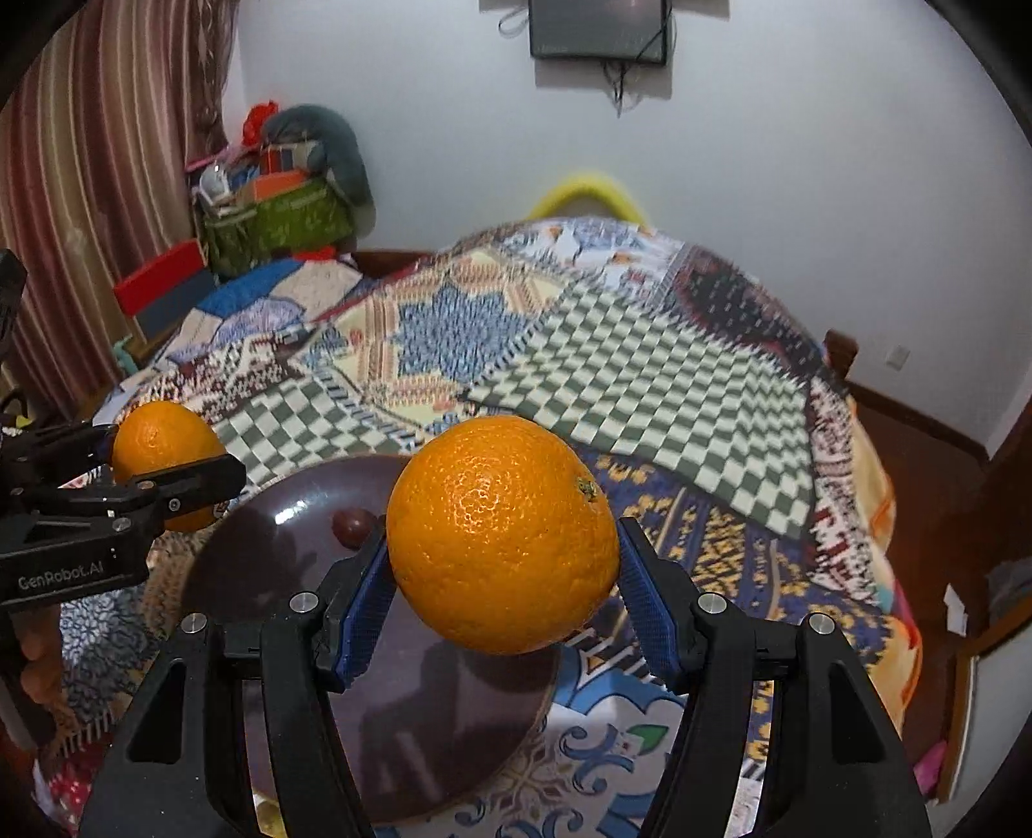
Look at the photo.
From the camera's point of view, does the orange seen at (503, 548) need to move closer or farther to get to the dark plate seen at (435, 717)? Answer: Farther
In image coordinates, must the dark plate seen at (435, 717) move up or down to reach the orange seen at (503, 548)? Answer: Up
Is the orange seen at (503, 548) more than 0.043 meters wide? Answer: Yep
